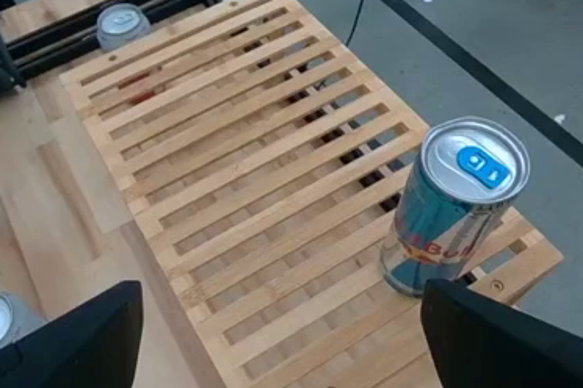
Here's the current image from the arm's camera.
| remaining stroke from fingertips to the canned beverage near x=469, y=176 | 143 mm |
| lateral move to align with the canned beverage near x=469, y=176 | right 102 mm |
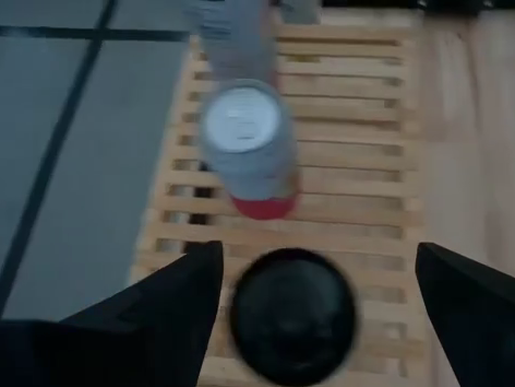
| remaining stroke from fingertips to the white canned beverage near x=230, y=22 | 151 mm |
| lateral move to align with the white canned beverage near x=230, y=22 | left 53 mm |
